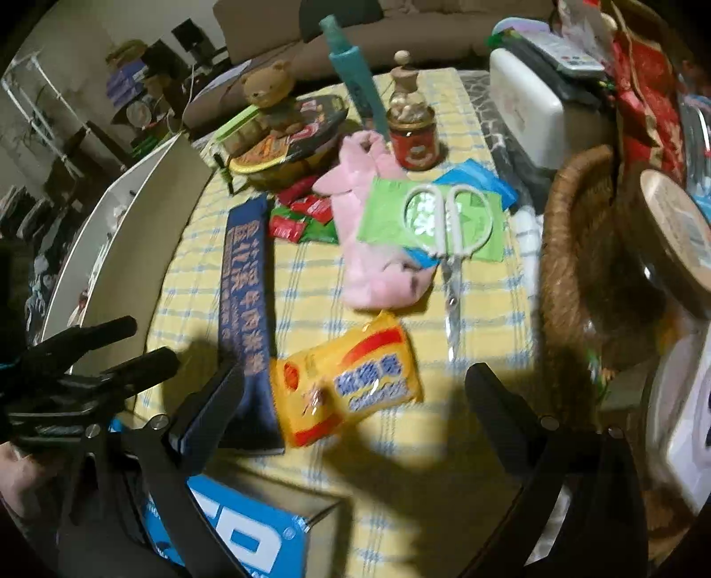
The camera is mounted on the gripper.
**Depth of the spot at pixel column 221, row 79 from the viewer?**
The spot at pixel column 221, row 79 sits about 0.904 metres away.

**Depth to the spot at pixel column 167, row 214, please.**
About 0.318 metres.

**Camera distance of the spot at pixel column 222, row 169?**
0.294 metres from the camera.

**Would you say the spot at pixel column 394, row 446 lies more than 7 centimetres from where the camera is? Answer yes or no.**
yes

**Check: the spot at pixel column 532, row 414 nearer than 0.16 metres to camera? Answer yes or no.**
yes

